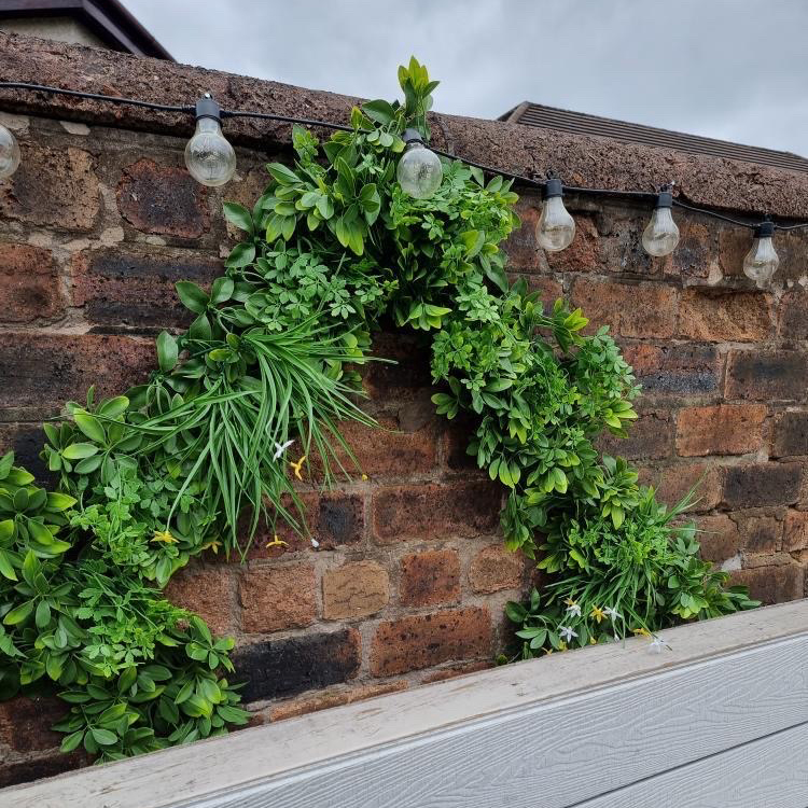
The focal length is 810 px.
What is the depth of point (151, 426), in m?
1.14
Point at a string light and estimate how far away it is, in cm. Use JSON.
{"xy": [555, 219], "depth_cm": 130.2}
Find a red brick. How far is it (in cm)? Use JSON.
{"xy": [137, 286], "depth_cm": 119.2}
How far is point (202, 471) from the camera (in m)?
1.17
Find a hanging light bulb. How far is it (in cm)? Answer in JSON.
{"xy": [209, 147], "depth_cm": 108.9}
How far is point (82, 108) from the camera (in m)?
1.12
